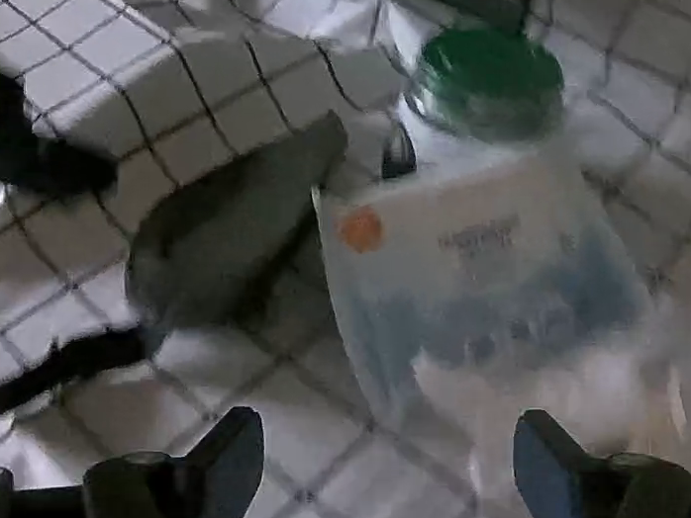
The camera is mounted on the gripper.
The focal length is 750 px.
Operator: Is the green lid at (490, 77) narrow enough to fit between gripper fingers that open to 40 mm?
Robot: no
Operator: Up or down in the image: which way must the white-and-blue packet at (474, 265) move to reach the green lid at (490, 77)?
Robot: up
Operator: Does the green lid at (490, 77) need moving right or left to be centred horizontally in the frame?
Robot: left
